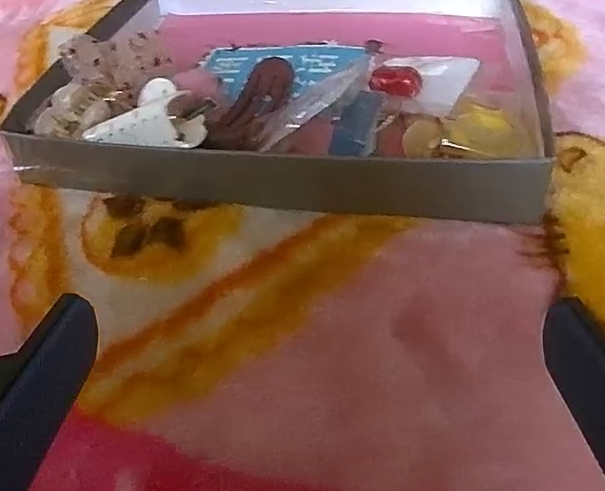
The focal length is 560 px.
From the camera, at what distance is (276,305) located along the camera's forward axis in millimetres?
236

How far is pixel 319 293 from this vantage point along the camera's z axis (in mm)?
238

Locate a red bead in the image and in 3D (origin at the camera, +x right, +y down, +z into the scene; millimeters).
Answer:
(398,80), at (51, -87, 282)

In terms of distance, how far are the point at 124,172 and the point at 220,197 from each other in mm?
54

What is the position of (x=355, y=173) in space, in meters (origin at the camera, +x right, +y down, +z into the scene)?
(0.024, -0.032, 0.249)

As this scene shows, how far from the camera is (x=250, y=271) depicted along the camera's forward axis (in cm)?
24.9

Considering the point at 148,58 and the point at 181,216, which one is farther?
the point at 148,58

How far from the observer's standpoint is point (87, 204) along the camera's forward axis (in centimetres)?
29.5

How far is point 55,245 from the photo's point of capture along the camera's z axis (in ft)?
0.90

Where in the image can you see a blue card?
(305, 68)

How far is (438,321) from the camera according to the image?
220mm

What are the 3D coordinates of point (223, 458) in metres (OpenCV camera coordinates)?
(-0.029, 0.080, 0.194)

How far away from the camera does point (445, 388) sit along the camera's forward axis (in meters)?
0.20

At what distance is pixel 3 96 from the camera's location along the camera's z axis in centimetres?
39.3

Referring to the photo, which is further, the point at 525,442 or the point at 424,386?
the point at 424,386

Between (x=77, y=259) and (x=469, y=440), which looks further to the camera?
(x=77, y=259)

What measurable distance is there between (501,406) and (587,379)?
10.6 centimetres

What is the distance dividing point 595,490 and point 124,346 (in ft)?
0.63

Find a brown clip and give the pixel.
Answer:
[262,107]

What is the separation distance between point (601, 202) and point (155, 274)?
0.723 ft
